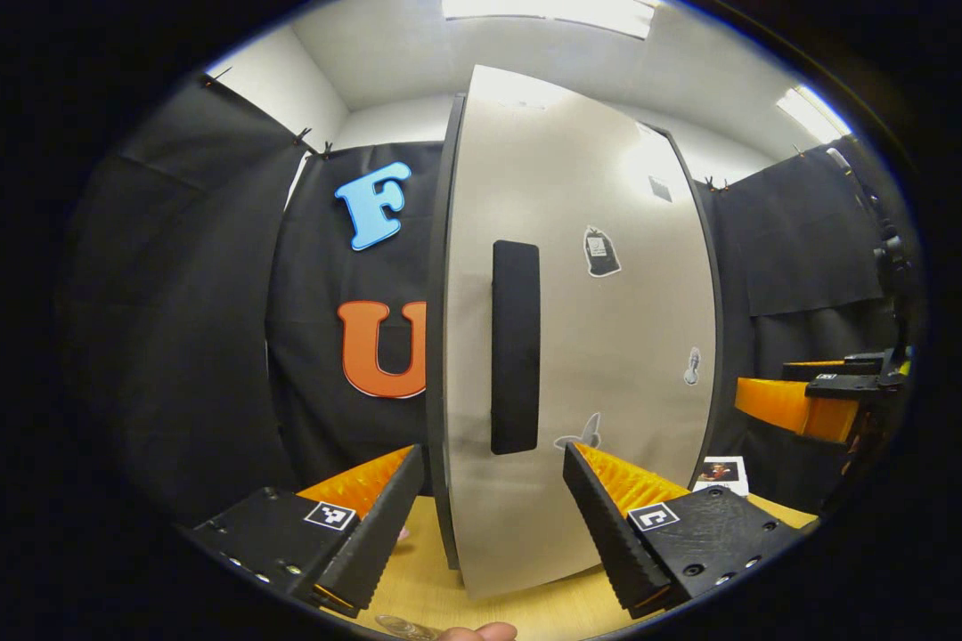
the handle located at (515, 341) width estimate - 4 cm.
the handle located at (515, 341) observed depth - 25 cm.
